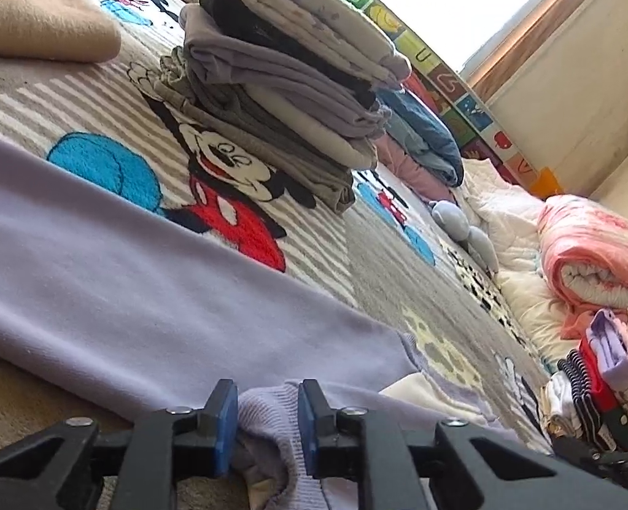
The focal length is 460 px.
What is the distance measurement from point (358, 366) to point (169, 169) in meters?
0.188

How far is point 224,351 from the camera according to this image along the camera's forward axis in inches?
8.08

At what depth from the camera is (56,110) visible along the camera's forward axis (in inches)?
9.96

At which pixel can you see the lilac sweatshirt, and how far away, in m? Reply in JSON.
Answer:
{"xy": [72, 258], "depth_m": 0.177}

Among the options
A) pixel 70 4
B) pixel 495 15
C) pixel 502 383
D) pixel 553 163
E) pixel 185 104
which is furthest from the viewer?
pixel 553 163

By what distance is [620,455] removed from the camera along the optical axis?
0.826 feet

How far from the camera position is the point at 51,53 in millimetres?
290

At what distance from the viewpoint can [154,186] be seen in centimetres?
27.6

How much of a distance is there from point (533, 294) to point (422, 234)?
464mm

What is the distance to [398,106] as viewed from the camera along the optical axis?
129.1cm

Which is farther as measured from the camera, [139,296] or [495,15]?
[495,15]

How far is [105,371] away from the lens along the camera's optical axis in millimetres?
142

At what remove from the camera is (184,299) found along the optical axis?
0.698 feet

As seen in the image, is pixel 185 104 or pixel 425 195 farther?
pixel 425 195

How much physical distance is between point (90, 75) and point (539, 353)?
1040mm

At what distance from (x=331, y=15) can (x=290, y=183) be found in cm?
19.3

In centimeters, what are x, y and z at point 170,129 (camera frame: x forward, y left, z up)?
(36.4, 11.9, 10.8)

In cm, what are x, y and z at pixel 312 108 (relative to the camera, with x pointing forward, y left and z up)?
(47.8, 0.0, 15.9)
